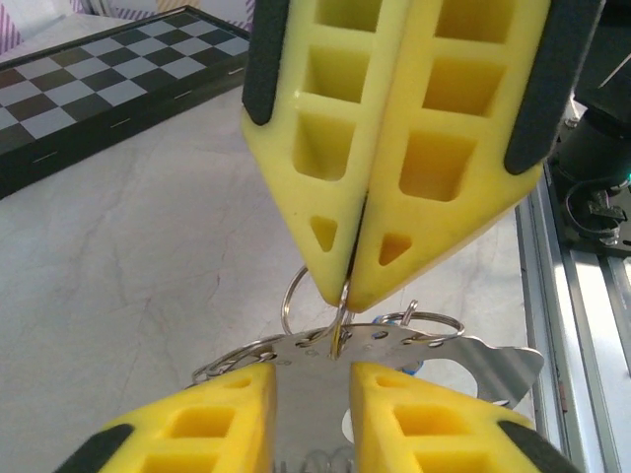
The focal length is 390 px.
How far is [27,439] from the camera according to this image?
0.232 meters

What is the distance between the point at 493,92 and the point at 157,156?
0.403 meters

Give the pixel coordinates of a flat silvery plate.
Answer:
(472, 349)

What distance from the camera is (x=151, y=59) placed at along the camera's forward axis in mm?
467

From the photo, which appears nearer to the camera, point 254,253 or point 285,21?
point 285,21

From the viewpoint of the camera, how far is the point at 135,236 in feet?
1.106

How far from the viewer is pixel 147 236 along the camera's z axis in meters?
0.337

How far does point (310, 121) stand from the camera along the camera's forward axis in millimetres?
66

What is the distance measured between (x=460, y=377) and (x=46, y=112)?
0.450 meters

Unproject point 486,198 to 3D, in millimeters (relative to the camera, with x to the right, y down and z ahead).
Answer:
(28, -6, 60)

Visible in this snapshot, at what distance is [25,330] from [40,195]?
15.1cm

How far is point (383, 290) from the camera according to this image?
6.7 cm

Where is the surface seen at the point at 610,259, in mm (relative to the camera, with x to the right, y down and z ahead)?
(255, 19, 325)

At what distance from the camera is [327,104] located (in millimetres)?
63

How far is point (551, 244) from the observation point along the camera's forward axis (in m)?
0.335

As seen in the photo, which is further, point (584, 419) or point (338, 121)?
point (584, 419)

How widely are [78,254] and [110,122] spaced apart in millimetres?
157

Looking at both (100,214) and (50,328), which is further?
(100,214)
